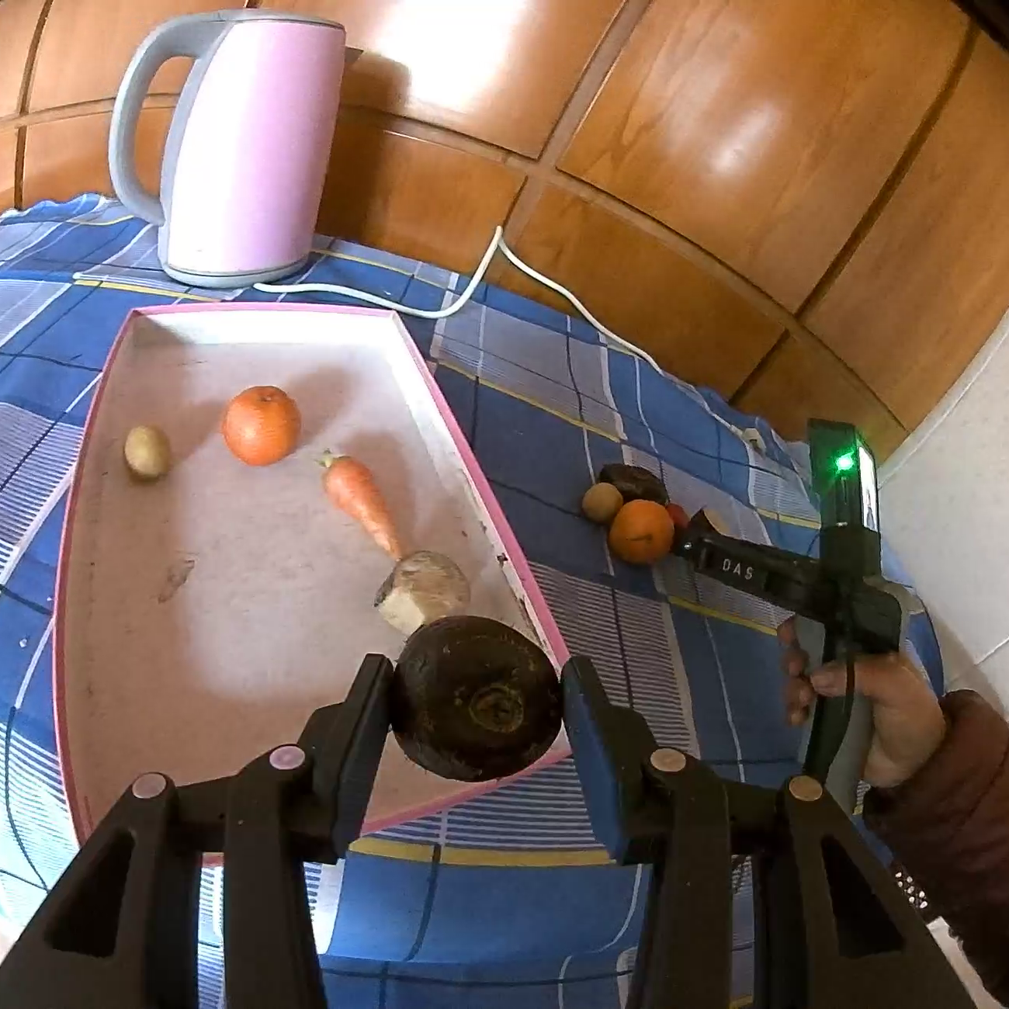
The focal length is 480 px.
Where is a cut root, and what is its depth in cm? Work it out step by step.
Pixel: (423, 591)
Edges: (376, 609), (462, 573)
Span in pixels = √((462 - 376)² + (609 - 573)²) = 93 px
Physical span ≈ 3.7 cm
Depth = focal length × physical span / span in pixels = 480 × 3.7 / 93 = 19.1 cm
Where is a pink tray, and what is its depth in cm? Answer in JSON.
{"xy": [272, 570], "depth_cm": 18.7}
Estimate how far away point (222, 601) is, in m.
0.170
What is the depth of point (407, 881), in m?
0.137
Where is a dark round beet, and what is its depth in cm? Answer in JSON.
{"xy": [477, 699], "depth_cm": 10.2}
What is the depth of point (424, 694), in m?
0.102
